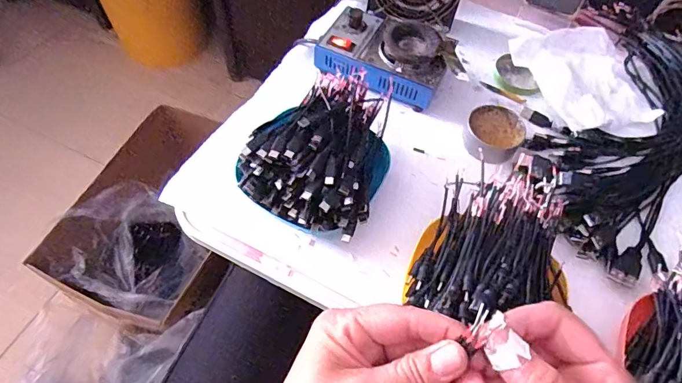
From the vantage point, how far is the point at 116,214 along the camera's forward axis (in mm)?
807

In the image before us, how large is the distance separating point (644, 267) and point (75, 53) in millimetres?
1761

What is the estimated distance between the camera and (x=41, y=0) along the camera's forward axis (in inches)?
55.21

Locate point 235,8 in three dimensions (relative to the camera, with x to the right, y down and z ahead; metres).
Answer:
(-0.255, -0.444, 1.088)

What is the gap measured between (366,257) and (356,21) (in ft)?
0.95

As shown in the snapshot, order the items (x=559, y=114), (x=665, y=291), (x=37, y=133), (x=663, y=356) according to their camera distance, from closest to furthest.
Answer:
1. (x=663, y=356)
2. (x=665, y=291)
3. (x=559, y=114)
4. (x=37, y=133)

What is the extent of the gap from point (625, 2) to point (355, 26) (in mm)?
420

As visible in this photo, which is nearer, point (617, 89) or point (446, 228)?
point (446, 228)

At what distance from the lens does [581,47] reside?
0.57 meters

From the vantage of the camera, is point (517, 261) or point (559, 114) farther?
point (559, 114)

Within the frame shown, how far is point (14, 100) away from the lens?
4.645 feet

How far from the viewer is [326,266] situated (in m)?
0.42

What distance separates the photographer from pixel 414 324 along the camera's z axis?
0.23 metres

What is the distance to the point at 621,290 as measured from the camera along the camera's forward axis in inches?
16.01

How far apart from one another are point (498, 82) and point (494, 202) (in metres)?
0.23

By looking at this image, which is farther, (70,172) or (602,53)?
(70,172)

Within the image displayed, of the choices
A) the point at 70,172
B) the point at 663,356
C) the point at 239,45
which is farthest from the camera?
the point at 70,172

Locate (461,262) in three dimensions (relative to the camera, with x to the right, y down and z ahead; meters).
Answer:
(0.102, 0.060, 0.379)

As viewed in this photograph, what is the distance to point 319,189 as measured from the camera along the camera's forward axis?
0.40 m

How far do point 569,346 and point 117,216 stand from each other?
786 mm

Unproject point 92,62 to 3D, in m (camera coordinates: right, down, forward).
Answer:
(-0.912, -0.475, 1.646)

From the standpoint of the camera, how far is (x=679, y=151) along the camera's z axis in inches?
20.31

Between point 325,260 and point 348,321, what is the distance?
0.19 meters
